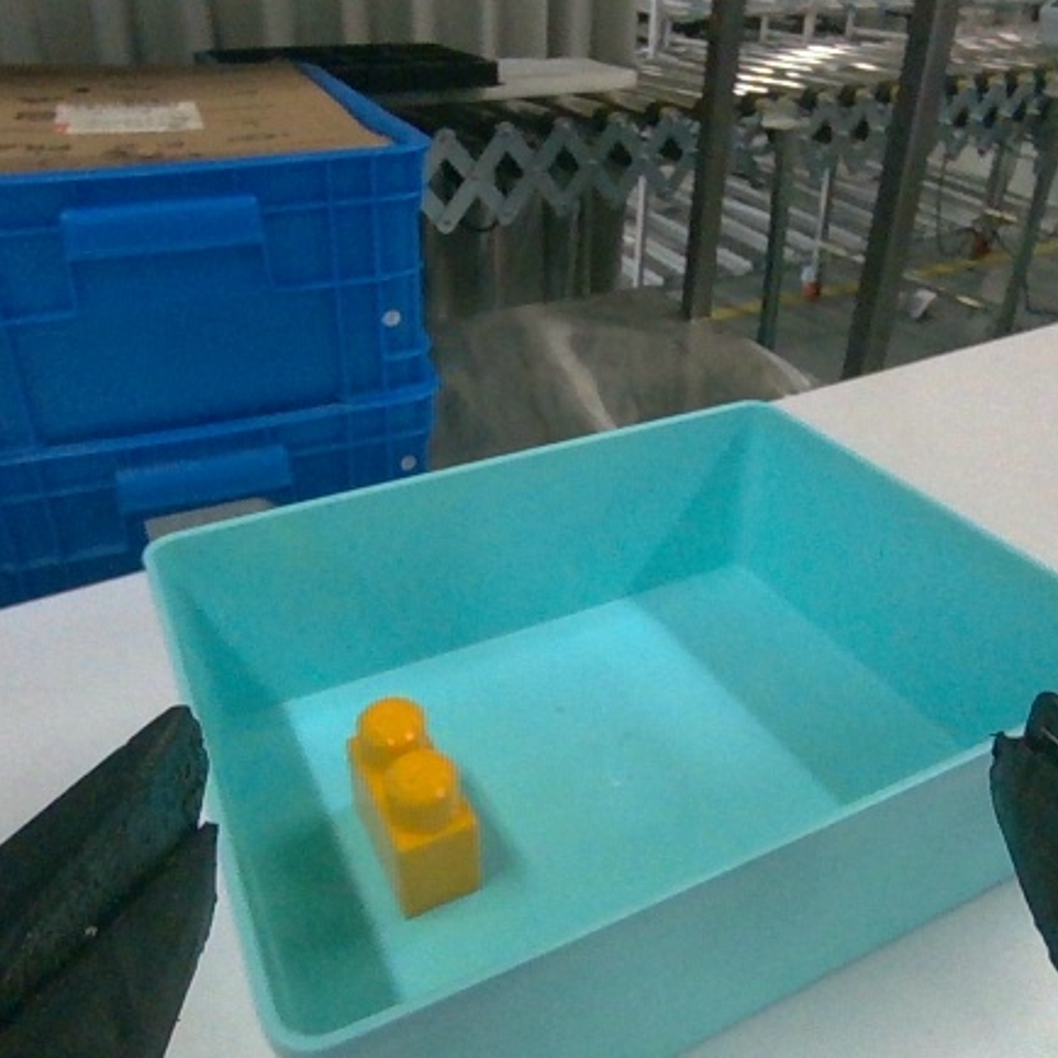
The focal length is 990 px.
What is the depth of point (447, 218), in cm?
163.7
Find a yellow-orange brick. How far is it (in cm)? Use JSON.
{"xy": [415, 800], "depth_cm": 34.6}
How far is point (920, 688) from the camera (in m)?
0.463
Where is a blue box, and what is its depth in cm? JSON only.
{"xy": [705, 695], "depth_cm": 47.9}
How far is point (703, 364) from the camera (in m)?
1.512
